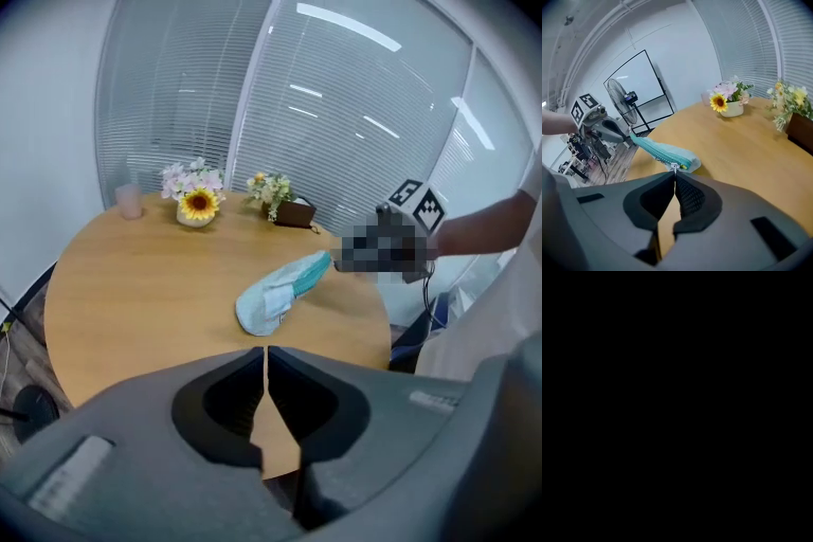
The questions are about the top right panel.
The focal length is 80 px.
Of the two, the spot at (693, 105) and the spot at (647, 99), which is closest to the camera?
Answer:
The spot at (693, 105)
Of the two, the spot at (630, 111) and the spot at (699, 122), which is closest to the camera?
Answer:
The spot at (699, 122)
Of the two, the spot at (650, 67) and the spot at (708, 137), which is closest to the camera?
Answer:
The spot at (708, 137)
